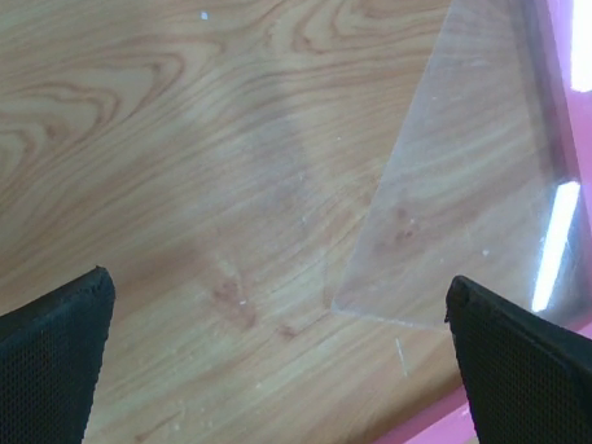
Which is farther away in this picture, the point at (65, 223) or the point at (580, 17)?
The point at (580, 17)
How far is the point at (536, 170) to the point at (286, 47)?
15.7cm
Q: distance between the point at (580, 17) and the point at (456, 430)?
22.7cm
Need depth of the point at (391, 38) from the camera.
25.6cm
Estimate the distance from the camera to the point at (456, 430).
27.8cm
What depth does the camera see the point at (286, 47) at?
23.5cm
